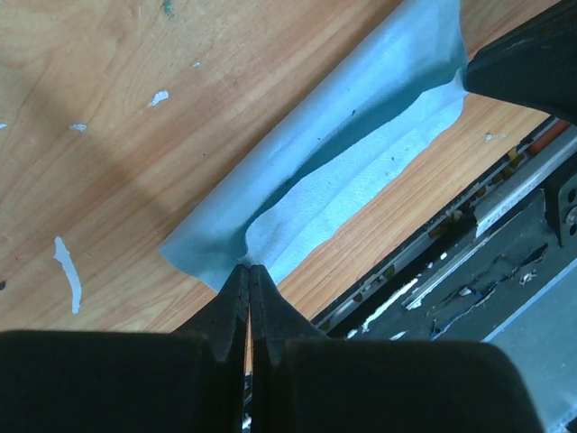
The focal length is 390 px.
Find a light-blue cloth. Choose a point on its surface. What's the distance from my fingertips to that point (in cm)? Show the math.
Where the fingertips would meet: pixel (250, 269), depth ~ 14.9 cm
Light-blue cloth: pixel (384, 104), depth ~ 15.0 cm
Ahead = object depth - fingertip depth = 15.0 - 14.9 = 0.1 cm
Right of the fingertips ~ 5.2 cm
Down from the fingertips ~ -6.4 cm
Total distance = sqrt(ahead**2 + right**2 + down**2) = sqrt(0.1**2 + 5.2**2 + (-6.4)**2) = 8.2 cm
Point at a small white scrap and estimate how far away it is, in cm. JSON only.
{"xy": [60, 250], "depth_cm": 13.4}
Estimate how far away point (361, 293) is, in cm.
22.6
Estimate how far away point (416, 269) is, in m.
0.230
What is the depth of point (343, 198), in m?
0.170
